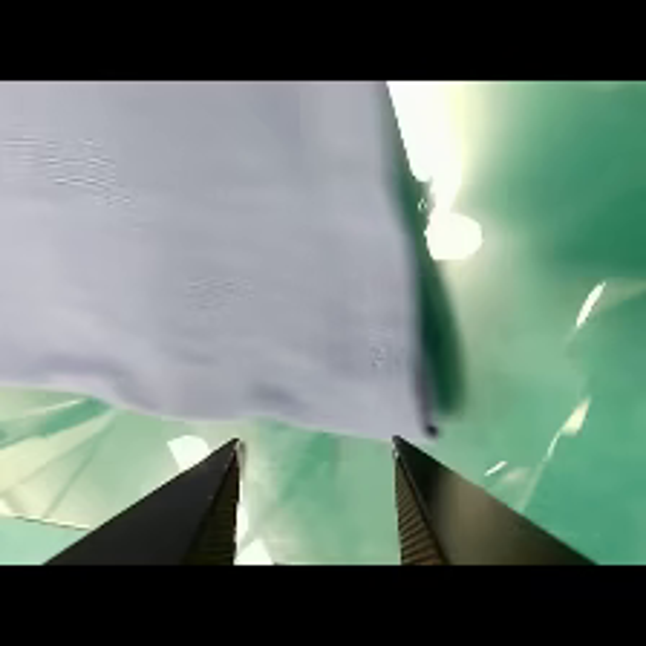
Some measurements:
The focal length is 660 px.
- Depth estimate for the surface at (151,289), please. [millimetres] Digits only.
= 279
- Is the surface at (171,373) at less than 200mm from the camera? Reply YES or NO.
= NO.
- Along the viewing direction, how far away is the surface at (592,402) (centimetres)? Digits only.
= 22.1
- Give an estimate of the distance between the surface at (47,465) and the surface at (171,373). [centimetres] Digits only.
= 17.1
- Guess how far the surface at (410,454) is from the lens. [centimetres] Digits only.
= 15.7
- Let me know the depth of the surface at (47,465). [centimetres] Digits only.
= 42.8
